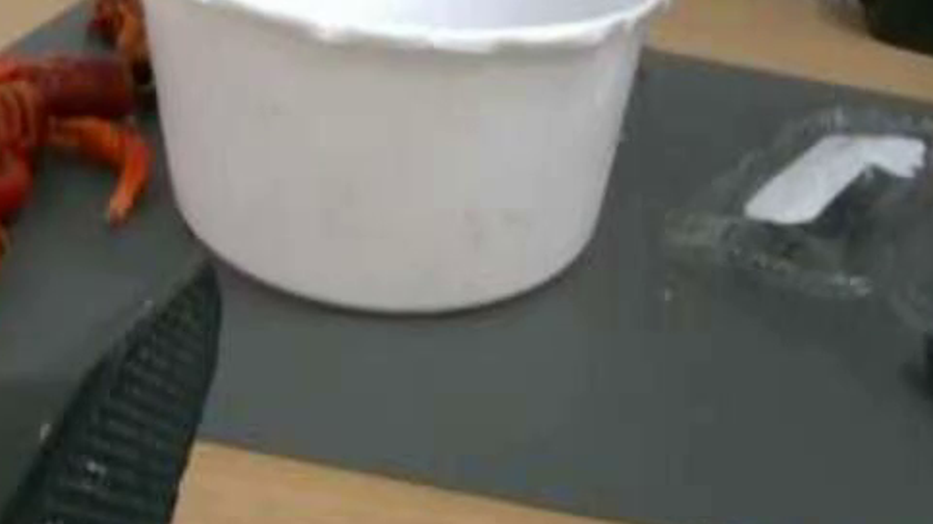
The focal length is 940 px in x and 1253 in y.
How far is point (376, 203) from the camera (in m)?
0.321
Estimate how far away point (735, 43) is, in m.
0.686
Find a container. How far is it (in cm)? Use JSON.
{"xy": [394, 49], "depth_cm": 29.0}
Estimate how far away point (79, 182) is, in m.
0.392
